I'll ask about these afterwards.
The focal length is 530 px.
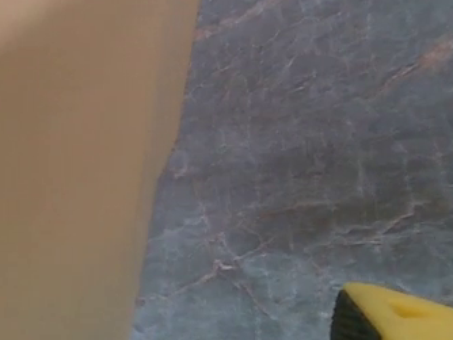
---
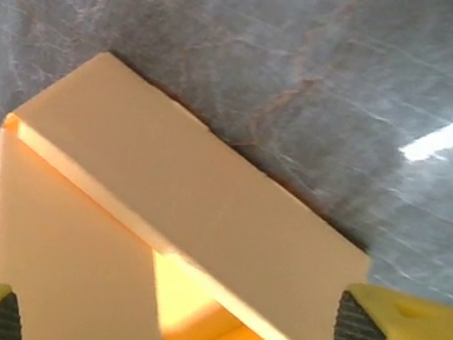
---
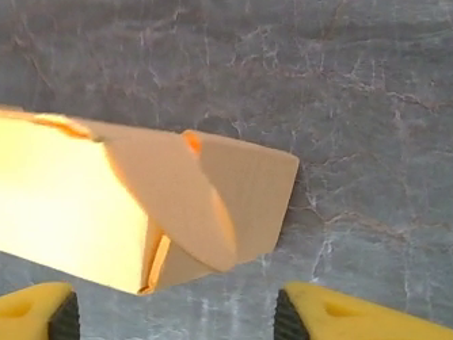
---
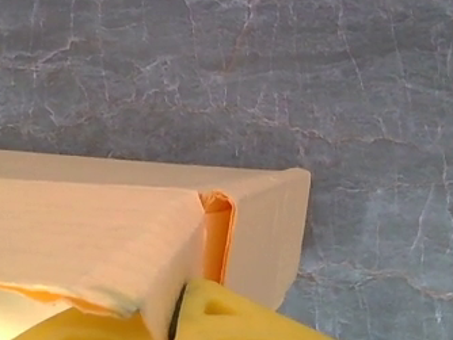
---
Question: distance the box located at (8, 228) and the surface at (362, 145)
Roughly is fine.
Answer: 6 in

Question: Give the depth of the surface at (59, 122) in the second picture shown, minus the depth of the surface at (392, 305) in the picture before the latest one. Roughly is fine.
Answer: -3 in

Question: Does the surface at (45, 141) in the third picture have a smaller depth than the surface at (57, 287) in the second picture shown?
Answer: No

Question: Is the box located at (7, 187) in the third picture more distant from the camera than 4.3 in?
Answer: Yes

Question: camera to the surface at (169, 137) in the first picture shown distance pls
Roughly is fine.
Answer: 14 in

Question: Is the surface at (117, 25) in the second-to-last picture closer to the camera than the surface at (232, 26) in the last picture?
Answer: No

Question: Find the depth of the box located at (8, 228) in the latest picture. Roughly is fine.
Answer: 4 in

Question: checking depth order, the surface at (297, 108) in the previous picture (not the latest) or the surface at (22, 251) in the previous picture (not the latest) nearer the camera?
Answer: The surface at (22, 251) in the previous picture (not the latest)

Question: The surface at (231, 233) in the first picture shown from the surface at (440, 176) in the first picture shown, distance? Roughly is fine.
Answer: 4 in

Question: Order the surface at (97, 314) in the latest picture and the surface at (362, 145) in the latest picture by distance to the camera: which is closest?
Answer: The surface at (97, 314) in the latest picture

